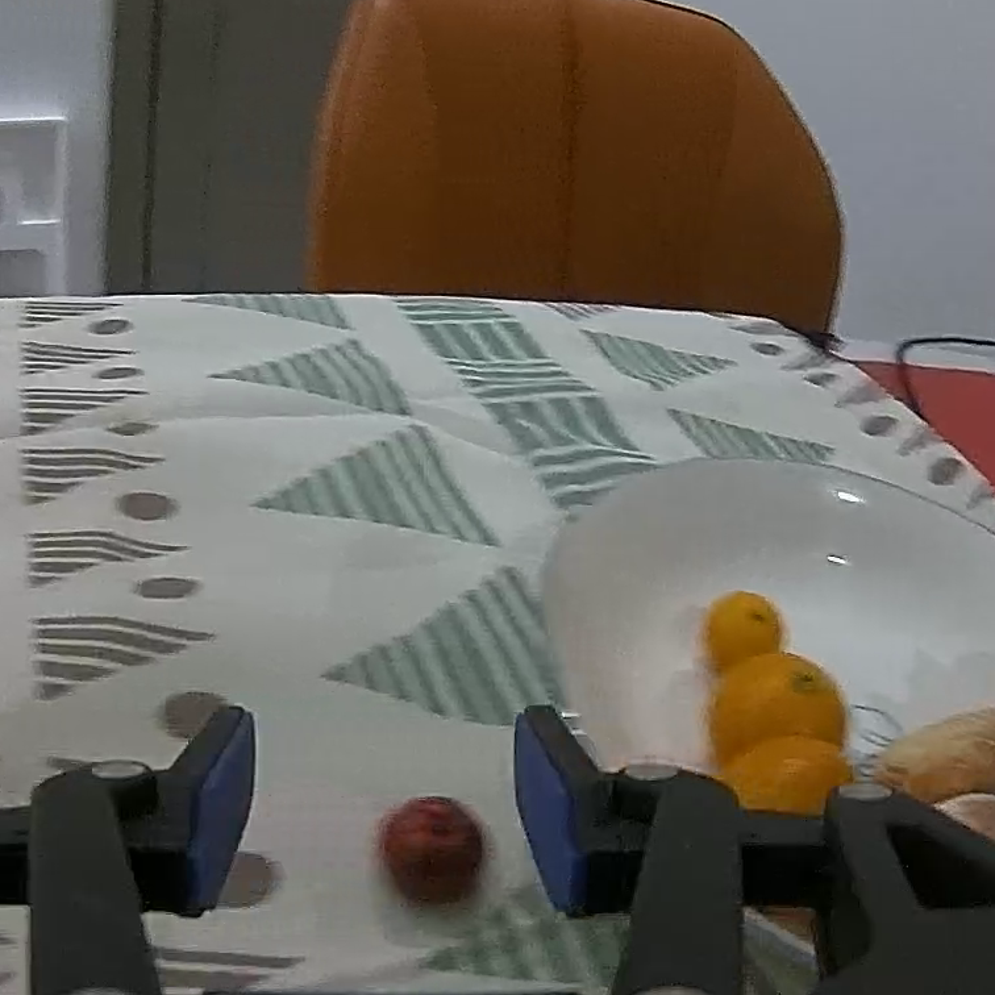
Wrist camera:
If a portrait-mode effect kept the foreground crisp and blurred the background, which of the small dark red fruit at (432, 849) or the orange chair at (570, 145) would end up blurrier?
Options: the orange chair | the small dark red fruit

the orange chair

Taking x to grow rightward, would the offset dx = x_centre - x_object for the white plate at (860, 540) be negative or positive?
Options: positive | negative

negative

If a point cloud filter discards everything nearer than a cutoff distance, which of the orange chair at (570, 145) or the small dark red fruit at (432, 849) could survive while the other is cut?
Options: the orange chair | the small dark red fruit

the orange chair

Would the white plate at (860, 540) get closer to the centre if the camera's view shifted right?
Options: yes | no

yes

